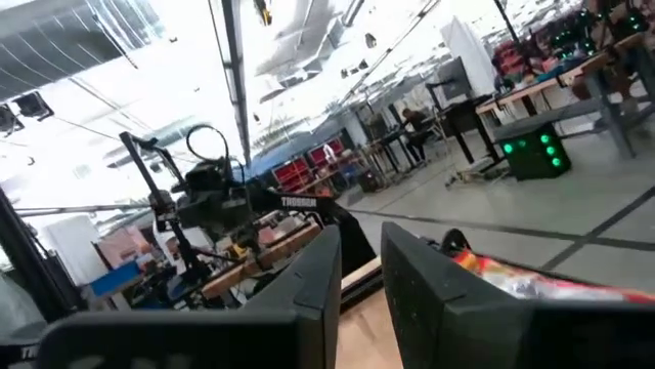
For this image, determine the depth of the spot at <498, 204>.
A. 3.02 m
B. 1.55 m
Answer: A
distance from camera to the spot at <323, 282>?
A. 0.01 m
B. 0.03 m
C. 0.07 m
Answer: C
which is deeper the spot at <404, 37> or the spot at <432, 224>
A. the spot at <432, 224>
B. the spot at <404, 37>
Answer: B
